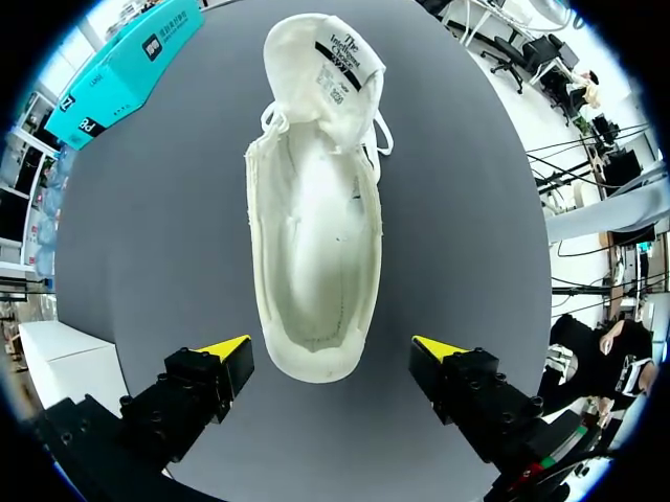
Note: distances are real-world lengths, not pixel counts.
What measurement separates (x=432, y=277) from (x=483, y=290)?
3.00 inches

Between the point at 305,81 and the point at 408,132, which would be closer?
the point at 305,81

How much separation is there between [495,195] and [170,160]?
0.433 metres

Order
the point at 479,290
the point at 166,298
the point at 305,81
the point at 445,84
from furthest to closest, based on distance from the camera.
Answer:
1. the point at 445,84
2. the point at 479,290
3. the point at 166,298
4. the point at 305,81

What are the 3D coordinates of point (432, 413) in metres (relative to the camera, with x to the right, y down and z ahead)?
(0.122, 0.192, 0.199)

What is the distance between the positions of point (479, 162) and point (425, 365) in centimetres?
27.9

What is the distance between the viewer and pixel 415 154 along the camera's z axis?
0.744ft

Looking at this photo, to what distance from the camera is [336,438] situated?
7.48 inches

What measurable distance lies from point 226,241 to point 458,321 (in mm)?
262

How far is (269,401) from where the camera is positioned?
191 millimetres

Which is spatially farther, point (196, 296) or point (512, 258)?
point (512, 258)

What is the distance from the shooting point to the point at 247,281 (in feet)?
0.664

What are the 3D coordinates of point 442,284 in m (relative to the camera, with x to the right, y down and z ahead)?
(0.116, 0.030, 0.214)

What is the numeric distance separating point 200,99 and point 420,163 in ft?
1.057

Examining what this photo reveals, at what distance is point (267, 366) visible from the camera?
19.5 centimetres

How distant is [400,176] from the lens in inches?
8.75

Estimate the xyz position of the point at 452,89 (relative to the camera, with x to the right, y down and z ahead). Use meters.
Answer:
(0.200, -0.279, 0.248)

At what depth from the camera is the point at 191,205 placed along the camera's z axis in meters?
0.206

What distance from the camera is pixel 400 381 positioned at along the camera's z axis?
0.201 m

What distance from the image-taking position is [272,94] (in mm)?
226

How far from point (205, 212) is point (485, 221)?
32.6 centimetres

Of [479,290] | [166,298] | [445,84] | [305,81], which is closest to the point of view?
[305,81]

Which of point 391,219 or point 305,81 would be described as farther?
point 391,219
